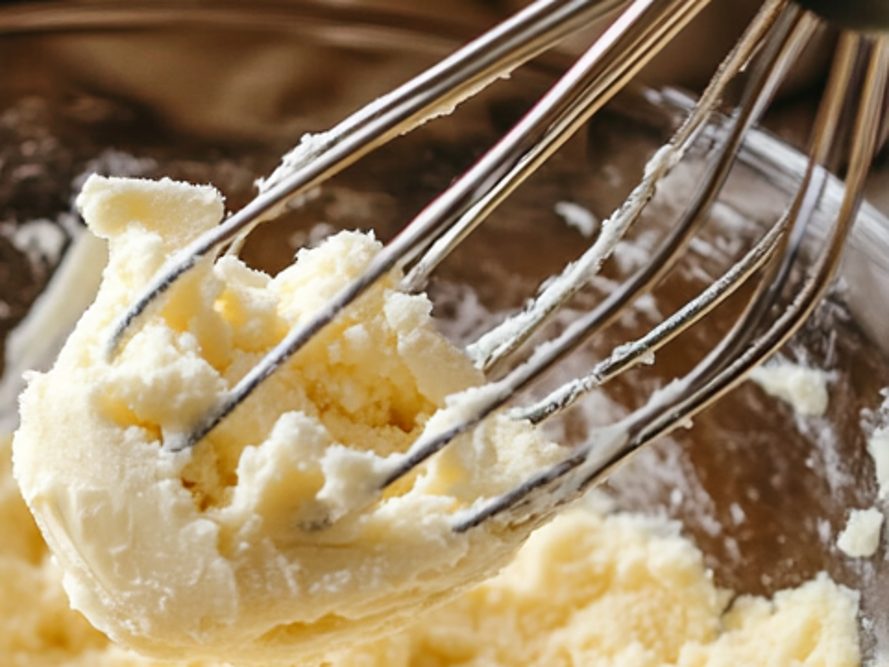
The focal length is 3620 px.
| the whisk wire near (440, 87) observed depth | 0.424 m |
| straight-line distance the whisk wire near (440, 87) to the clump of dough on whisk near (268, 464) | 0.049 m |
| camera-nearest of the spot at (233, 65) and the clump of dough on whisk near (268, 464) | the clump of dough on whisk near (268, 464) |
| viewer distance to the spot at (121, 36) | 0.527 m |
